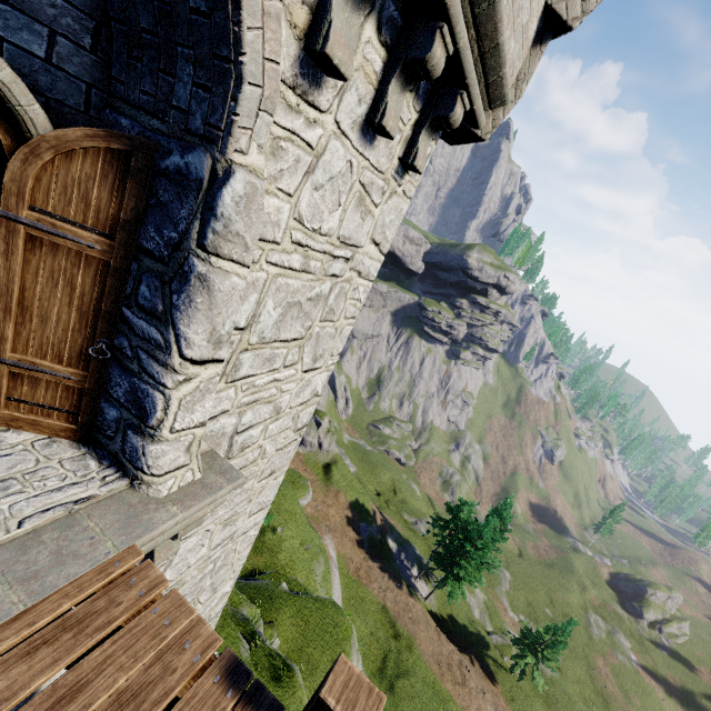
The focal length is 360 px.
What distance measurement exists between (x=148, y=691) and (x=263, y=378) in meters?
2.65

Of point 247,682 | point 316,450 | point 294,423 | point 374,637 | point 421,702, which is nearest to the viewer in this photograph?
point 247,682

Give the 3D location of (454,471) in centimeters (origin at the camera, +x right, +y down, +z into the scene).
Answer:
(2161, 2523, 7725)

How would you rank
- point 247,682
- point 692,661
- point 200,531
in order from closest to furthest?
point 247,682
point 200,531
point 692,661

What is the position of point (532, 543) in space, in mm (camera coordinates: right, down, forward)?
(35140, 37343, 70500)

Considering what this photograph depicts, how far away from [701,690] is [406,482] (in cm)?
5384

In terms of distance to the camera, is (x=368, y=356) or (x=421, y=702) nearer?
(x=421, y=702)

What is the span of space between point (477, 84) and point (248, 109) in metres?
2.92

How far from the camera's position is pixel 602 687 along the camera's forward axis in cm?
4791

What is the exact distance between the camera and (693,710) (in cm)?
5225

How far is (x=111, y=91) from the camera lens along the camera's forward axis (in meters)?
2.58

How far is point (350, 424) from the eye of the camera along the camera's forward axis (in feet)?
235

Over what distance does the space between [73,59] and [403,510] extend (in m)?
61.0

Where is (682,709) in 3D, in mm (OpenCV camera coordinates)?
(47684, 51570, 51812)

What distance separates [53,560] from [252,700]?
1584mm

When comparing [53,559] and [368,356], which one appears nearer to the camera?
[53,559]

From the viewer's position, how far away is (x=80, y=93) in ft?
8.15

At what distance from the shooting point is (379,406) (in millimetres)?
76812

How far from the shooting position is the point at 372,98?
3160 millimetres

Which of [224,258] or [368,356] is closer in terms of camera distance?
[224,258]

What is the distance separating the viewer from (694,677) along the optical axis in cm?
5681

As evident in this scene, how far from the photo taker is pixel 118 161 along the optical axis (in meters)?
2.45

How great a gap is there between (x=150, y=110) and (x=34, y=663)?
134 inches
